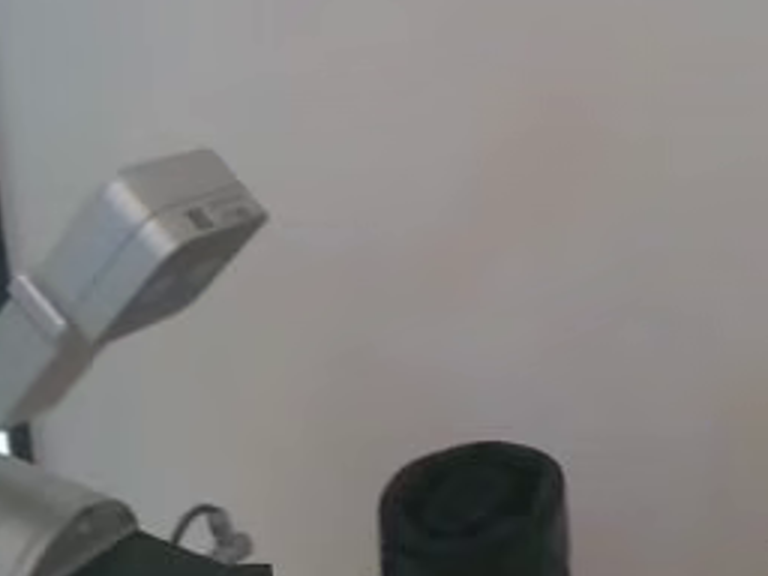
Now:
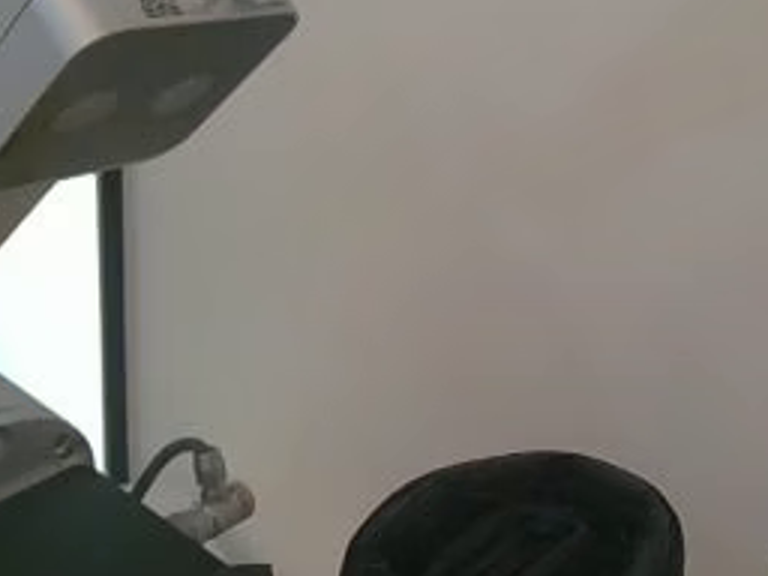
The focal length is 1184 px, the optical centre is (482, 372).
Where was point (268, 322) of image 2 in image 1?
[182, 449]
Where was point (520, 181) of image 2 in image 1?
[387, 294]
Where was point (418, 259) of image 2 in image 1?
[312, 370]
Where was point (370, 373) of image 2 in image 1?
[284, 472]
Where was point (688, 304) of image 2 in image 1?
[532, 363]
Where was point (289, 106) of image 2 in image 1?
hidden
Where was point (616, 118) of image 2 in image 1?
[454, 235]
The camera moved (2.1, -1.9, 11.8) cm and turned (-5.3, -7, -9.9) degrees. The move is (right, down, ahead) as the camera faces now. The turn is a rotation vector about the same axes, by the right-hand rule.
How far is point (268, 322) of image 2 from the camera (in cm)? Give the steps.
In image 1: (182, 449)
Lens distortion: small
With the camera's turn undone = (182, 449) rotated by (5.3, 7, 9.9) degrees = (332, 300)
Shift in x = 332 - 268 = 64 px
Pixels from centre = 332 - 482 = -150 px
Depth = (focal length * move right - pixels from centre * move ahead) / shift = (1184 * 2.1 - (-150) * 11.8) / 64 = (2486.4 - (-1770)) / 64 = 4256.4 / 64 = 66.5 cm
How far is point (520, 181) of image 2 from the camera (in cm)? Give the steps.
In image 1: (387, 294)
Lens distortion: small
With the camera's turn undone = (387, 294) rotated by (5.3, 7, 9.9) degrees = (556, 181)
Shift in x = 556 - 520 = 36 px
Pixels from centre = 556 - 482 = 74 px
Depth = (focal length * move right - pixels from centre * move ahead) / shift = (1184 * 2.1 - 74 * 11.8) / 36 = (2486.4 - 873.2) / 36 = 1613.2 / 36 = 44.8 cm
